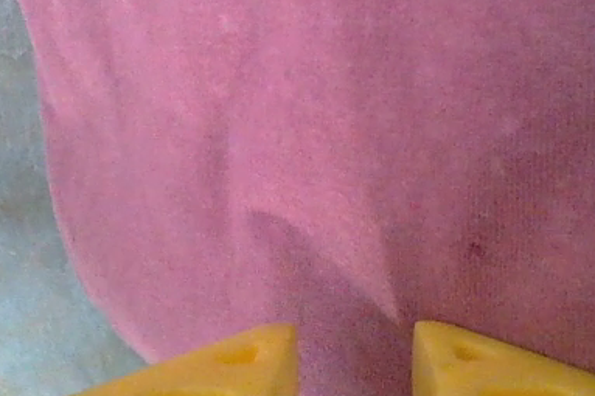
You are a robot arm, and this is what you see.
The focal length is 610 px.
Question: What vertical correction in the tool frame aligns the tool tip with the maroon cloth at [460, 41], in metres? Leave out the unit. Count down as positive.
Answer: -0.047

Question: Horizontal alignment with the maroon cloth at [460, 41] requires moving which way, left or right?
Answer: right

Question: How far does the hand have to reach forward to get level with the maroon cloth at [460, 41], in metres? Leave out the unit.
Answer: 0.009

